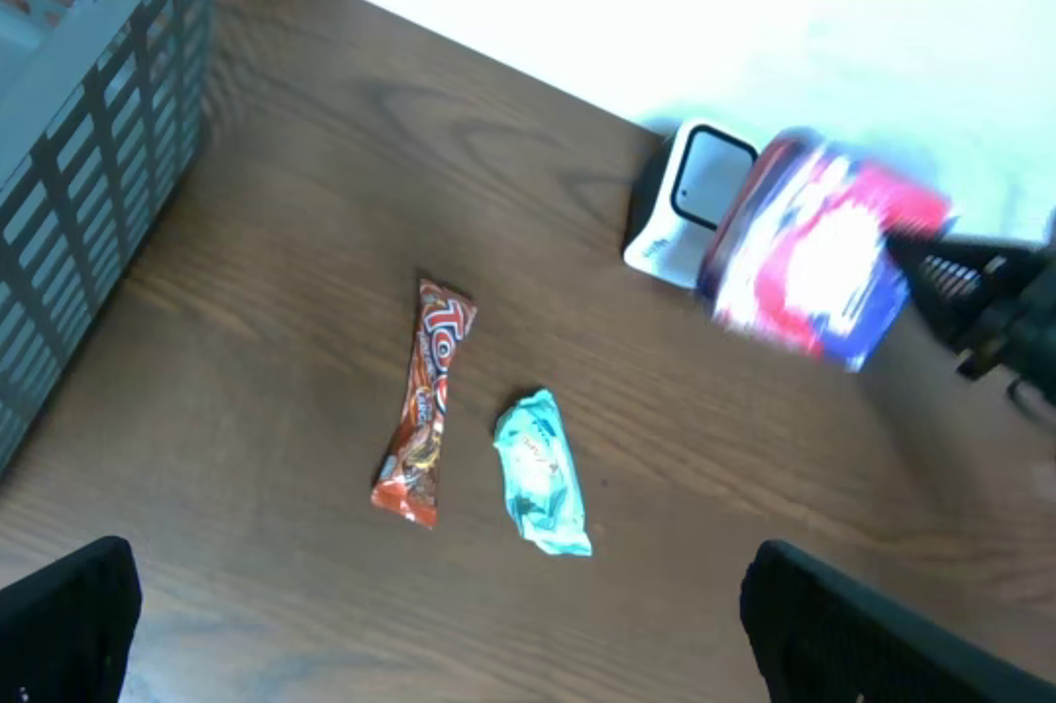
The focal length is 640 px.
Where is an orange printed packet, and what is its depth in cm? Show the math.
Location: (403, 493)
Edges: (402, 513), (453, 293)
Size in the image = √((453 - 402)² + (513 - 293)²) = 226 px
Real size ≈ 16.7 cm
Distance = focal length · real size / size in the image = 640 · 16.7 / 226 = 47.3 cm
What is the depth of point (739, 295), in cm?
44.2
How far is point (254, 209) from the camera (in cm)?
50.3
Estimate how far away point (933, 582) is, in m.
0.571
